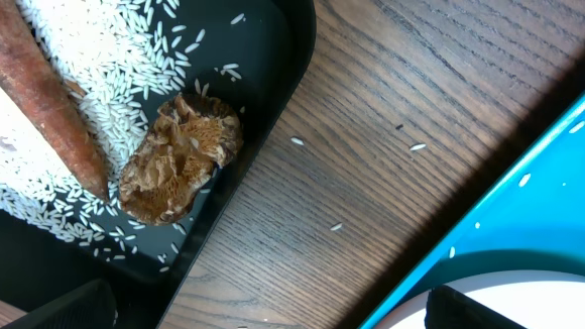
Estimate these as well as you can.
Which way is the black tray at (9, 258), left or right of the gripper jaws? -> left
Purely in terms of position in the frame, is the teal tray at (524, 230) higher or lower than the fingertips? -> higher
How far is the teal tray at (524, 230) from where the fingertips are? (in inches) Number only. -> 5.5
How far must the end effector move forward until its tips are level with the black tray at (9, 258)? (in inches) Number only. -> 2.6
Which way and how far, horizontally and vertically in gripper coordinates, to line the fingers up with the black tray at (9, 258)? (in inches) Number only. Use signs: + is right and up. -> [-5.5, -1.6]
